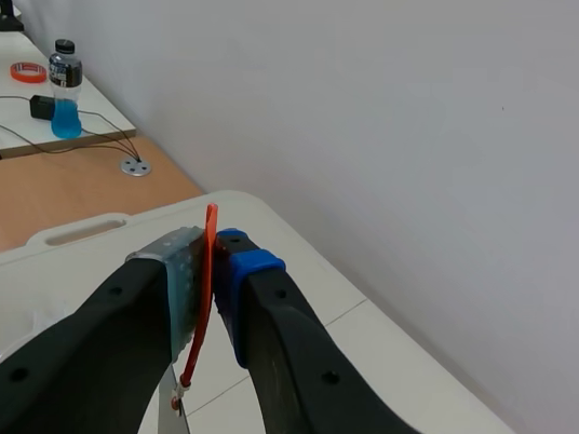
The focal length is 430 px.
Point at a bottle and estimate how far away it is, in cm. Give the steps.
Location: (64, 65)
Opposite edges: (65, 40), (65, 137)
Apparent size = 137 - 40 = 97 px
Actual size ≈ 22.1 cm
Depth = focal length × actual size / apparent size = 430 × 22.1 / 97 = 98.0 cm
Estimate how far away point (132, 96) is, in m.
1.110
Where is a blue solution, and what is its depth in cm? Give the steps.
Location: (66, 126)
Opposite edges: (66, 99), (66, 138)
Apparent size = 138 - 99 = 39 px
Actual size ≈ 9.0 cm
Depth = focal length × actual size / apparent size = 430 × 9.0 / 39 = 99.2 cm
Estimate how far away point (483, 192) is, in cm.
56.0
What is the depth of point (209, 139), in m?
0.942
